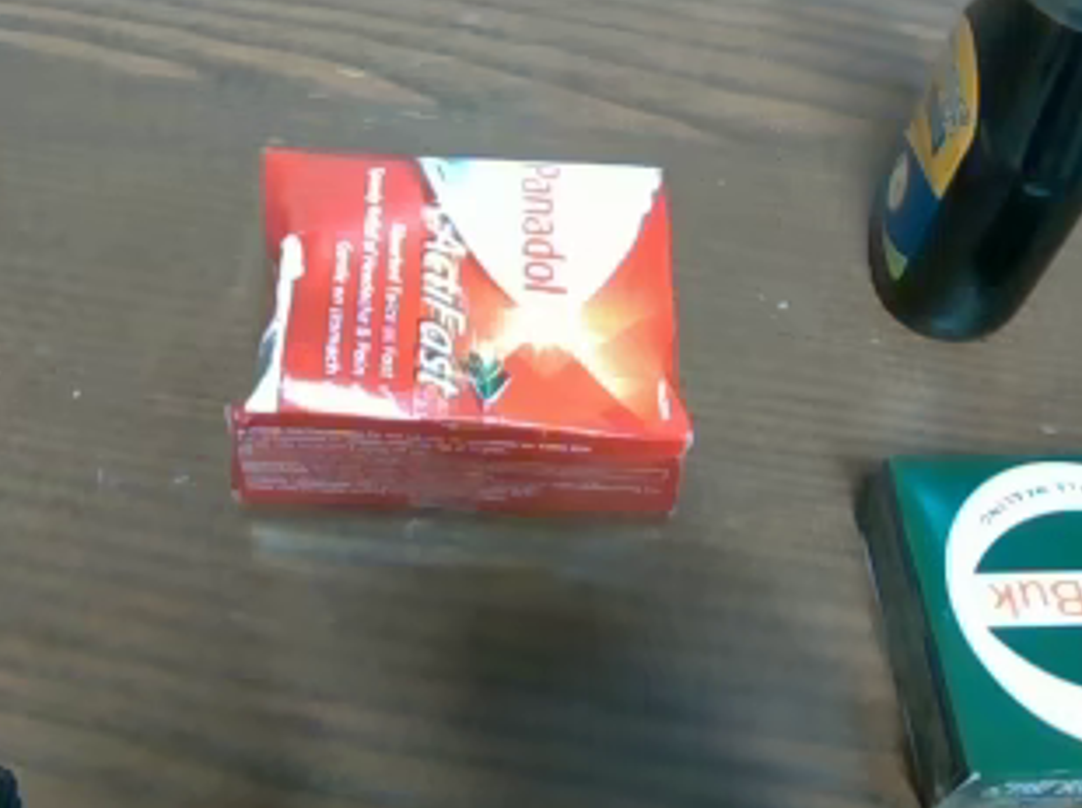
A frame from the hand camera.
Carrying the red Panadol box @ column 467, row 390 to the green Zam-Buk box @ column 1080, row 641 means a horizontal move to the right in the frame.
With respect to the red Panadol box @ column 467, row 390, the bottle is positioned to the right in the frame.
For the green Zam-Buk box @ column 1080, row 641 versus the bottle in the camera frame, the vertical direction is down.
In image terms, the vertical direction the red Panadol box @ column 467, row 390 must move to reach the green Zam-Buk box @ column 1080, row 641 is down.
